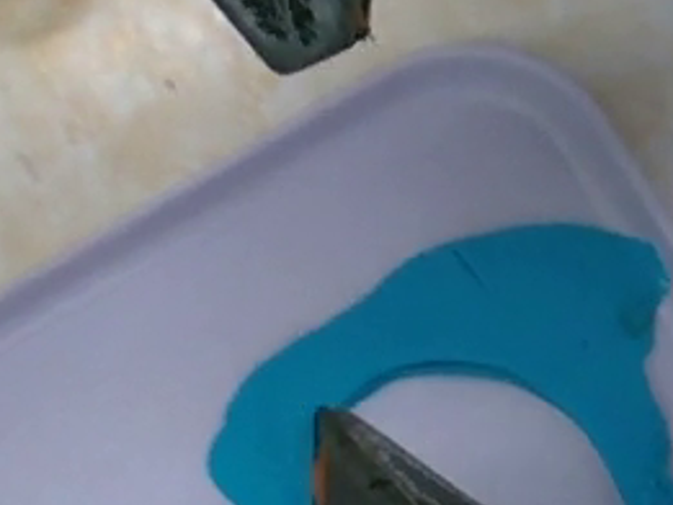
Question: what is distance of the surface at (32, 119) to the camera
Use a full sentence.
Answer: Relative to the camera, the surface at (32, 119) sits at a depth of 11.7 inches.

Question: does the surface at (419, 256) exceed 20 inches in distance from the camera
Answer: No.

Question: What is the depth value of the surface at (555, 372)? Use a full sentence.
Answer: The surface at (555, 372) sits 10.1 inches from the camera.

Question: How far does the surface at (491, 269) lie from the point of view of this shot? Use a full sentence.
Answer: The surface at (491, 269) is at a depth of 10.4 inches.

